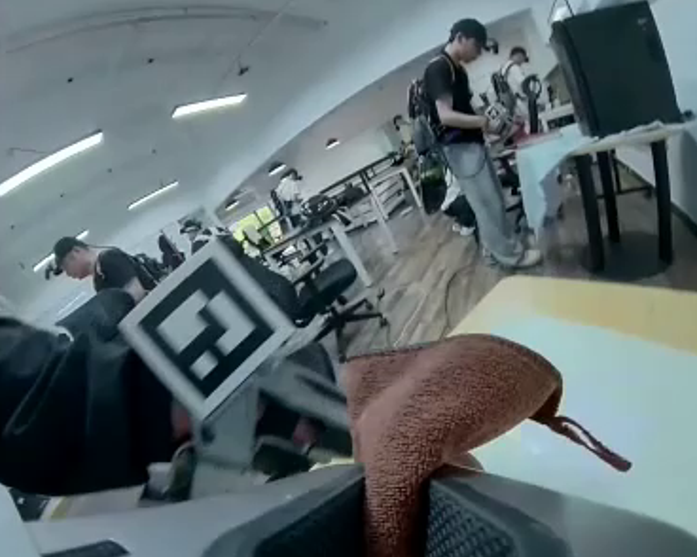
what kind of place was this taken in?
it's a big indoor workspace with a wood-look floor, desks and several people working.
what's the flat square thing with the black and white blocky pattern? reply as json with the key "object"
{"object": "fiducial marker"}
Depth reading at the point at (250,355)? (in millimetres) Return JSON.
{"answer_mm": 139}
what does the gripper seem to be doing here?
holding or moving a cloth
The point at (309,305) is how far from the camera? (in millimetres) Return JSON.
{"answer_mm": 1860}
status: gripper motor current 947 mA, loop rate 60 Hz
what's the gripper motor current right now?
the gripper motor current is 947 mA.
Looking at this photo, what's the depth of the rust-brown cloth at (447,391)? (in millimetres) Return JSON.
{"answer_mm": 83}
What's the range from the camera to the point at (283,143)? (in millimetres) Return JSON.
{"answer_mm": 5077}
